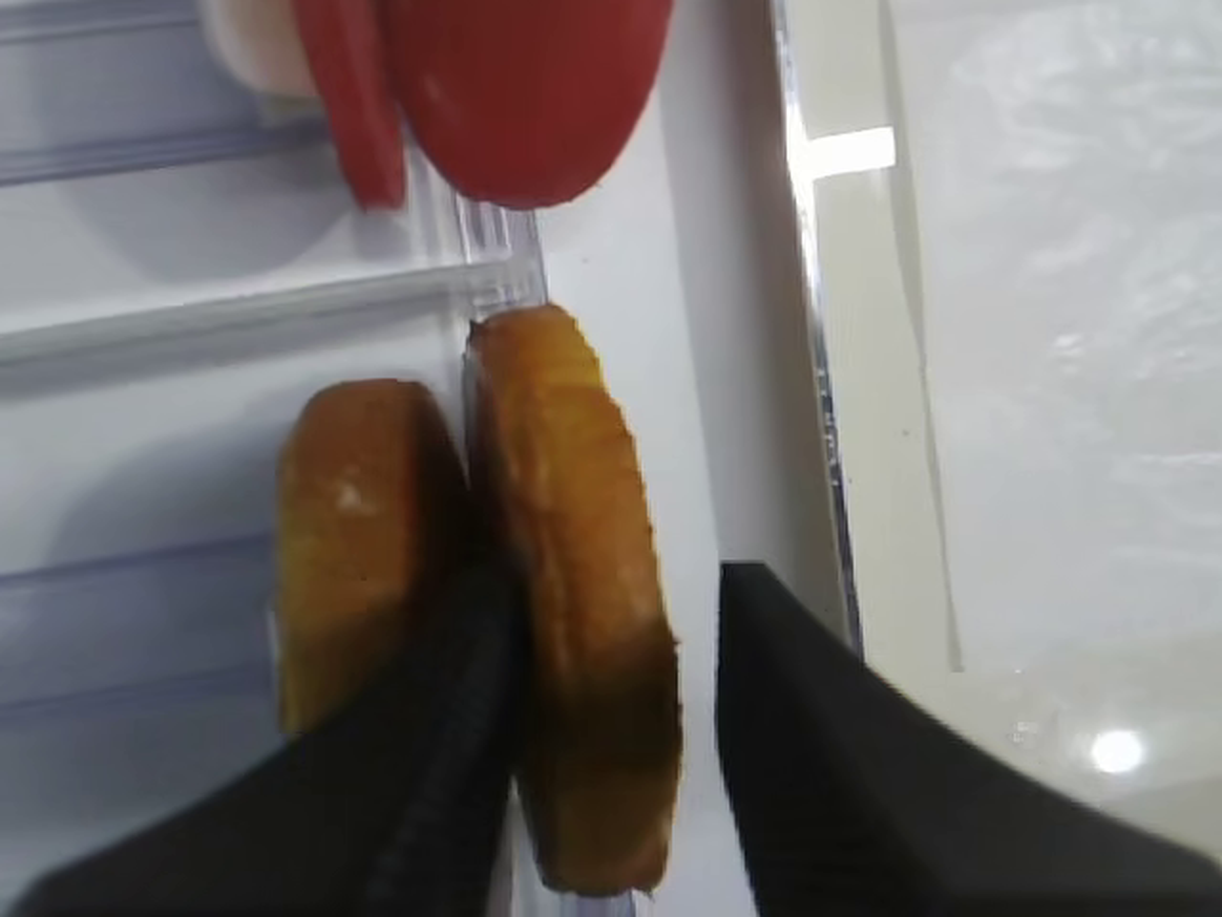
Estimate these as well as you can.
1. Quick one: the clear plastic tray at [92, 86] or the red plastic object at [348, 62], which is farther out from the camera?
The clear plastic tray.
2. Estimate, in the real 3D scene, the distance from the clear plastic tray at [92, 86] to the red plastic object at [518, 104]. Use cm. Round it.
10 centimetres.
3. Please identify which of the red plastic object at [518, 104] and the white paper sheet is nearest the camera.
The red plastic object.
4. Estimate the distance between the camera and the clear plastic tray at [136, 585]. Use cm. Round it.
21 centimetres.
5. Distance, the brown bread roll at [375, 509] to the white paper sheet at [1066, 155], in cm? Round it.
18 centimetres.
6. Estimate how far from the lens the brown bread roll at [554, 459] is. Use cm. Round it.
11 centimetres.
